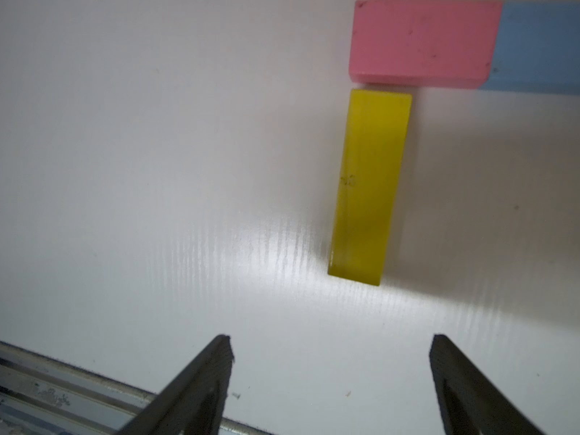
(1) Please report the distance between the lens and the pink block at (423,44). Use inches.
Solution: approx. 4.2 inches
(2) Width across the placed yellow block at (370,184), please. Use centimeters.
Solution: approx. 2.9 centimeters
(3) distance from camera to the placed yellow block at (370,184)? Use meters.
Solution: approx. 0.122 meters
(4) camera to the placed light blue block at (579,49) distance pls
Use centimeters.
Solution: approx. 9.9 centimeters
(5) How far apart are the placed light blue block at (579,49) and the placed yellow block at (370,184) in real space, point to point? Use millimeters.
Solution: approx. 97 millimeters
